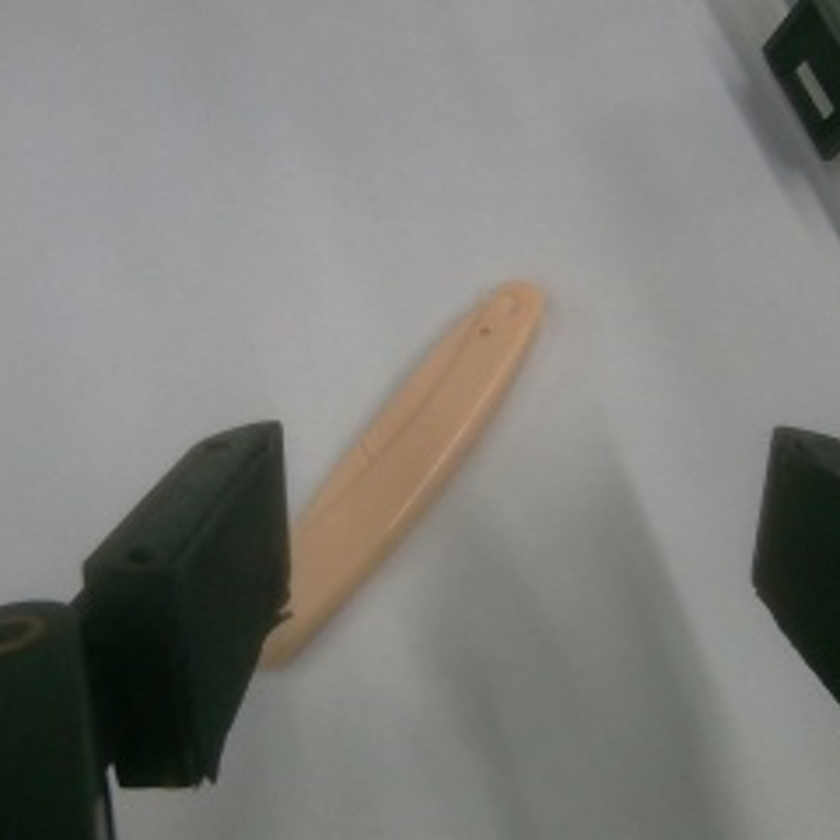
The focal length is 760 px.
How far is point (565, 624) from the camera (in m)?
0.129
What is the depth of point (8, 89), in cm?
15.8
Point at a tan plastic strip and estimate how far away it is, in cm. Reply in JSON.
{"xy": [386, 481], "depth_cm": 13.0}
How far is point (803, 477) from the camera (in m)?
0.084
